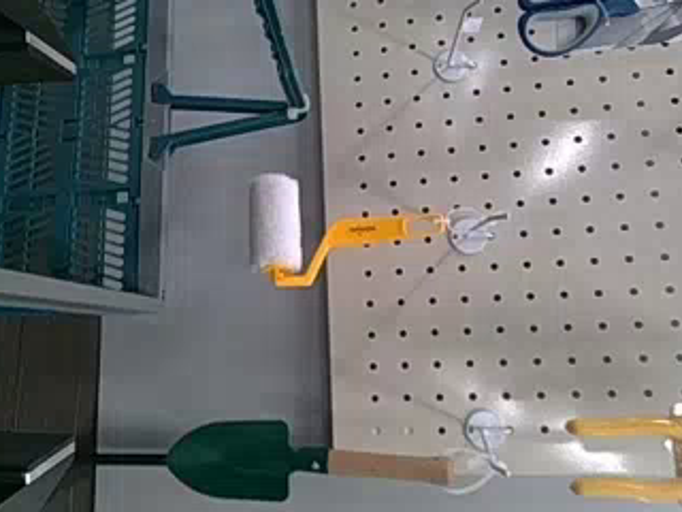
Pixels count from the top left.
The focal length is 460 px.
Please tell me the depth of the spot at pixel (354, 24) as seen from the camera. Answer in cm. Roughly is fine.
49
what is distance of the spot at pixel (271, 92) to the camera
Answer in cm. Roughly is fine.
52
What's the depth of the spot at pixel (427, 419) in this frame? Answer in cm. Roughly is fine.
42
